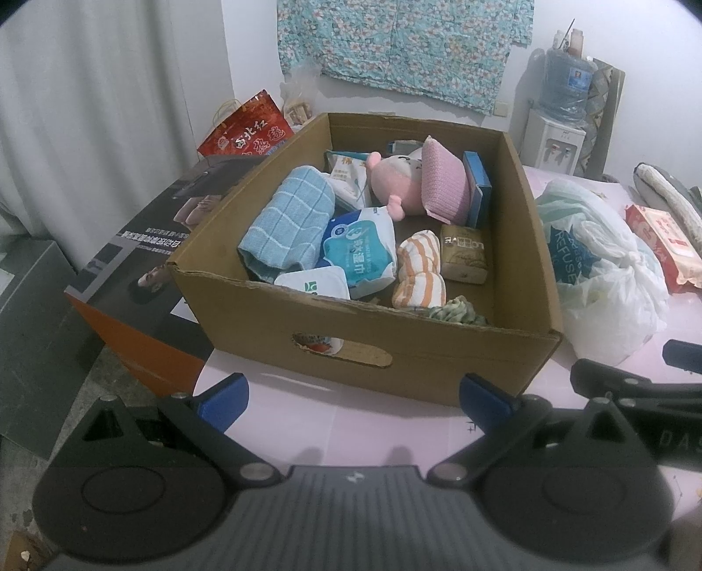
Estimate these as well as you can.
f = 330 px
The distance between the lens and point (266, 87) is 137.7 cm.
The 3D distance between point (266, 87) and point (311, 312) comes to 163.1 cm.
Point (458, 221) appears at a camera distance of 41.2 cm.
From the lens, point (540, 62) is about 118.5 cm away.
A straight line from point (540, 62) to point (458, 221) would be 163.5 cm long.
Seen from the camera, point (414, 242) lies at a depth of 36.3 cm.
